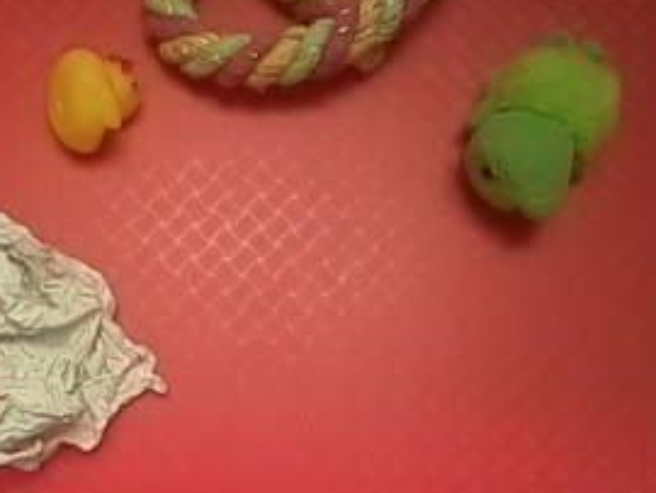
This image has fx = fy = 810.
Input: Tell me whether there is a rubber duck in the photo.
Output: Yes, there is a rubber duck.
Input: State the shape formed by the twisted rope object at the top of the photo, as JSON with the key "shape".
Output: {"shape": "ring"}
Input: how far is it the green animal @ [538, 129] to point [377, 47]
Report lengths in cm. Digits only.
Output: 6.2
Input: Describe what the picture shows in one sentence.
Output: A yellow rubber duck, part of a multicoloured twisted rope ring, a green plush toy and a piece of crumpled whitish material lie on a red surface with a woven pattern.
